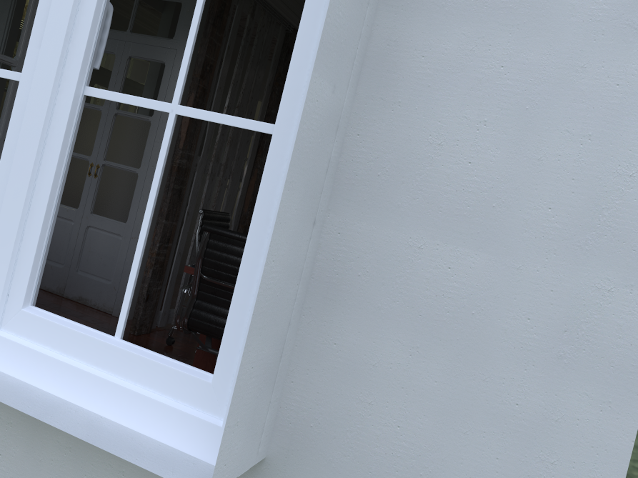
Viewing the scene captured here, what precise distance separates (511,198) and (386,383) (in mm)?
469

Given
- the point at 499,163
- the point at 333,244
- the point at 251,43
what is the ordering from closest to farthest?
the point at 499,163 → the point at 333,244 → the point at 251,43

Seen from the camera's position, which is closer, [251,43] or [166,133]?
[166,133]

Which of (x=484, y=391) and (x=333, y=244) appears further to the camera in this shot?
(x=333, y=244)

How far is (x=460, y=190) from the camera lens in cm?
133

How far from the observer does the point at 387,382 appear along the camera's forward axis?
137 cm

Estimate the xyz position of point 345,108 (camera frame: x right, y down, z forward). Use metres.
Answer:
(0.06, -0.29, 1.38)

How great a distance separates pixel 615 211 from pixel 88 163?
4750 millimetres

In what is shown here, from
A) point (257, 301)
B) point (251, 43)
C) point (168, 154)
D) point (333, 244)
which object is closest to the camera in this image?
point (257, 301)

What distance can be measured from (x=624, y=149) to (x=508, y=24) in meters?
0.35

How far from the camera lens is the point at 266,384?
1.35 metres

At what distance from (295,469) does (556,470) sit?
0.55 m

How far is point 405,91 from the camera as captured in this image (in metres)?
1.37

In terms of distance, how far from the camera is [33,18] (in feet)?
10.6

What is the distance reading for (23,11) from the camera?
3.18 m

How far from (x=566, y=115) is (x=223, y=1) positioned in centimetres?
384

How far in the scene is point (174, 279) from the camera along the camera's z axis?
503 centimetres

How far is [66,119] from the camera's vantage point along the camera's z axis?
154 centimetres

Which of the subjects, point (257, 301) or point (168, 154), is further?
point (168, 154)

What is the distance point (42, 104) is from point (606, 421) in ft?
4.73

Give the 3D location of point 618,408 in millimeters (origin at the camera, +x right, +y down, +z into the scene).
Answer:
(564, 318, 1219)

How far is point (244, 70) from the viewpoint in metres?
7.96

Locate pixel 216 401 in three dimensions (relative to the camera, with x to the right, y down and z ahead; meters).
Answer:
(-0.22, 0.35, 1.37)
